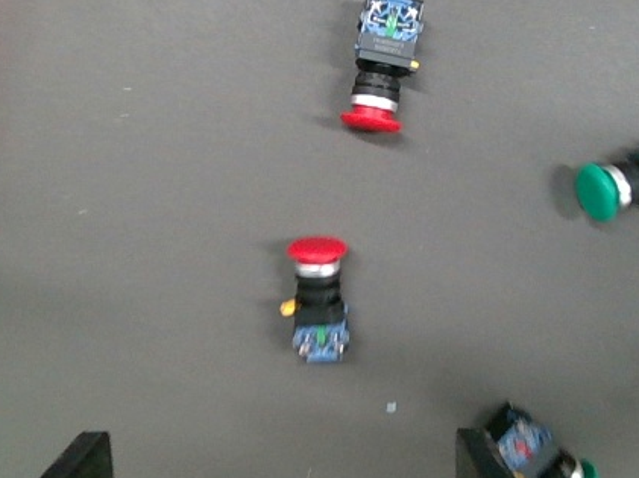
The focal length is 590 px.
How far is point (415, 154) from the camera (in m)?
0.385
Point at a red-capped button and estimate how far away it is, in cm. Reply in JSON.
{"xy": [310, 251], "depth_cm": 37.2}
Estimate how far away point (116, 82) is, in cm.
37.2
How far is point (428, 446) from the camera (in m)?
0.431
